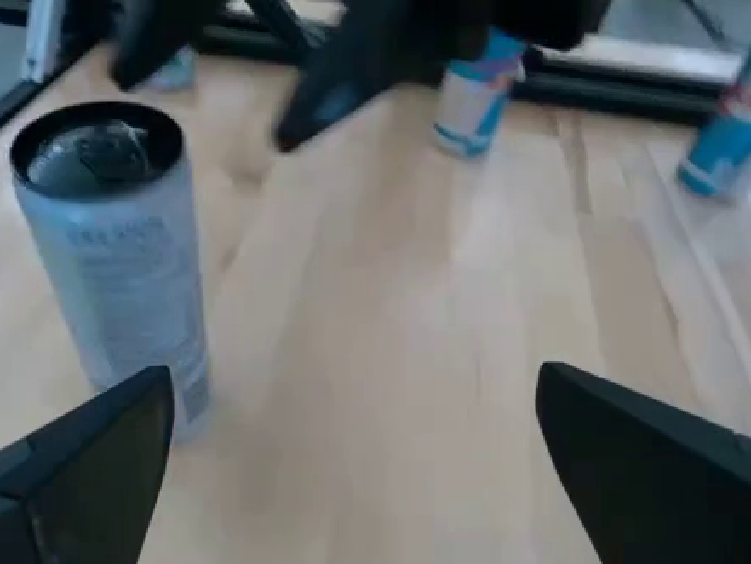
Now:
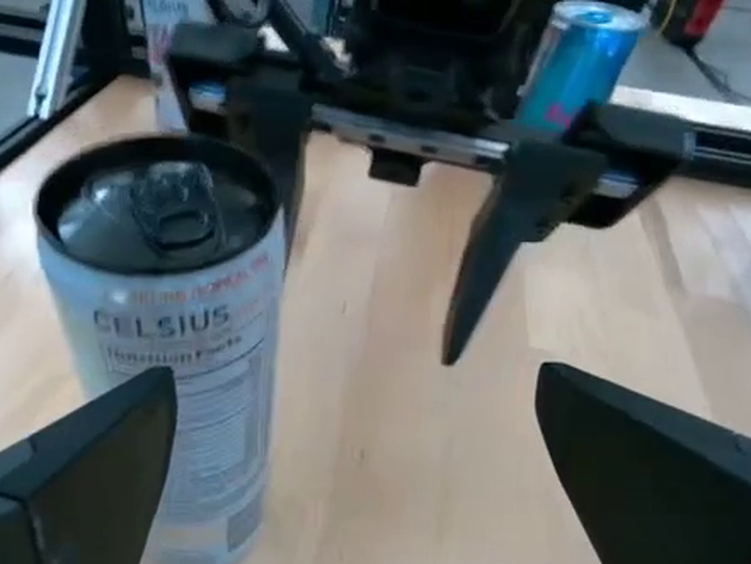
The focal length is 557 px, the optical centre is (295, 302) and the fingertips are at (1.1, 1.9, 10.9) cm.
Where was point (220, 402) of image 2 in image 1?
[164, 292]
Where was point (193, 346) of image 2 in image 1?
[137, 251]
